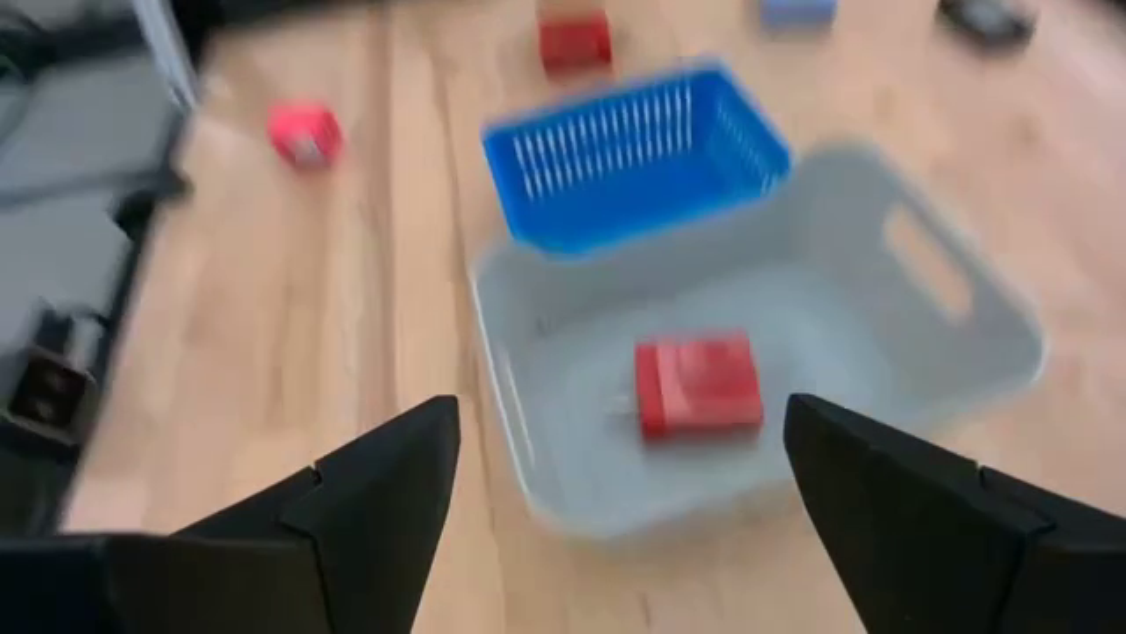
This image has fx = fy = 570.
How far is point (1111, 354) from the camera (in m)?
0.269
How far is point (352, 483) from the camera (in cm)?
6.9
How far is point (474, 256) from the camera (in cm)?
35.7
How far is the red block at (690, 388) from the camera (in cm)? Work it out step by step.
Physical span ≈ 5.5 cm
Edges: (638, 394), (758, 381)
Apparent span = √((758 - 638)² + (394 - 381)²) = 121 px
Depth = focal length · physical span / apparent span = 570 · 5.5 / 121 = 25.9 cm
